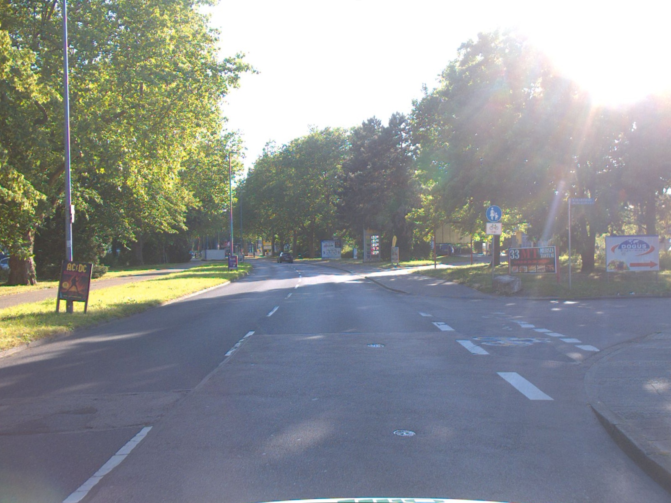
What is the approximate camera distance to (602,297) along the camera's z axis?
21.2 meters

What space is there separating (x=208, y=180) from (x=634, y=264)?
52.3 metres

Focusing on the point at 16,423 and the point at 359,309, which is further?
the point at 359,309

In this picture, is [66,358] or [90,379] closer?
[90,379]

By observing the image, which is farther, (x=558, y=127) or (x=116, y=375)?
(x=558, y=127)

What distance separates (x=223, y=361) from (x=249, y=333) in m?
3.14

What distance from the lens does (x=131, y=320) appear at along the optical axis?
1692 centimetres

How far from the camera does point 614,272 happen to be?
1129 inches

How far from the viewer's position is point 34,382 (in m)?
8.81

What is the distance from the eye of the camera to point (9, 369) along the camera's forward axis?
994 centimetres

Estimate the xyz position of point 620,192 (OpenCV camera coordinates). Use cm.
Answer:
(1163, -231, 2727)

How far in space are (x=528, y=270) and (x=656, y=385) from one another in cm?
1765

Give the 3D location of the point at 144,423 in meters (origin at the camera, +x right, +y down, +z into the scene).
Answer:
(-1.73, 1.49, 6.22)

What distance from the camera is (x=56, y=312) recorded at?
663 inches

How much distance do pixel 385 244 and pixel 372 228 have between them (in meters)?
2.13

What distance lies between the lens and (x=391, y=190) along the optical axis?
66022mm

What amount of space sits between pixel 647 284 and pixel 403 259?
142 ft

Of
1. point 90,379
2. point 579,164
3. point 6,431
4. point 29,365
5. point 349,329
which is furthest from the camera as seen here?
point 579,164

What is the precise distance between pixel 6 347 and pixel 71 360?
1553 millimetres

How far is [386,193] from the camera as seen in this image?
72.2 metres

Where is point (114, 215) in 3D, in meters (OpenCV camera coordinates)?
(-14.67, -2.31, 45.36)

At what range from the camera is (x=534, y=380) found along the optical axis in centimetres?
805

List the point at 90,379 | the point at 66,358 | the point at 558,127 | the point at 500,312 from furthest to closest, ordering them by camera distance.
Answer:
the point at 558,127 > the point at 500,312 > the point at 66,358 > the point at 90,379
